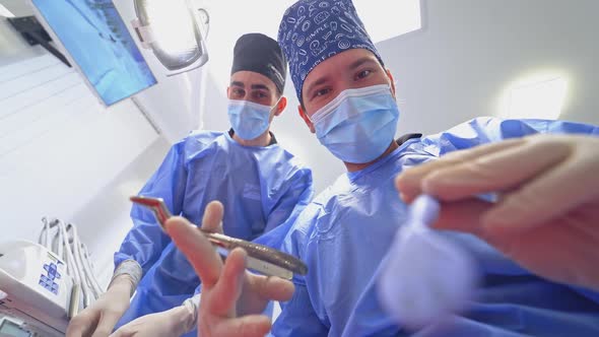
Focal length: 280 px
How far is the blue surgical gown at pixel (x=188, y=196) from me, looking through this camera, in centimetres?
Around 68.7 centimetres.
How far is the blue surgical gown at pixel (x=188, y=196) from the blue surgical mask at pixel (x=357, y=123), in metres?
Roughly 0.457 metres.
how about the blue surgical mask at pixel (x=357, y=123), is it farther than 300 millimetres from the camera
Yes.
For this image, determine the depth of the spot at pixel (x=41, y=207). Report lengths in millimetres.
Roughly 642 millimetres from the viewpoint.
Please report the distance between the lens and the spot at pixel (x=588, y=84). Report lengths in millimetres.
Roughly 705 millimetres.
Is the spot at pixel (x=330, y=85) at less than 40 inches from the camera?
Yes.
